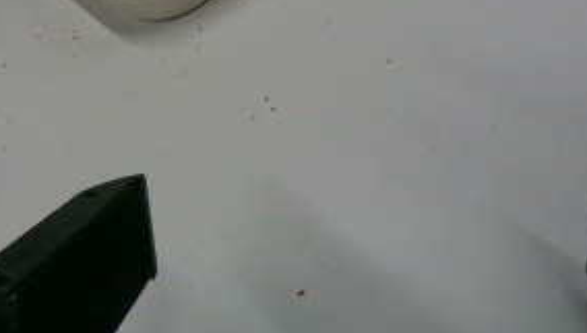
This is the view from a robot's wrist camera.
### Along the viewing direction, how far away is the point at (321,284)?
approx. 4.6 inches

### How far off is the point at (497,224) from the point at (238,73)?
approx. 4.1 inches

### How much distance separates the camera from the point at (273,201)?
approx. 5.3 inches

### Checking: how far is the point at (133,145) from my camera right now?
approx. 6.3 inches

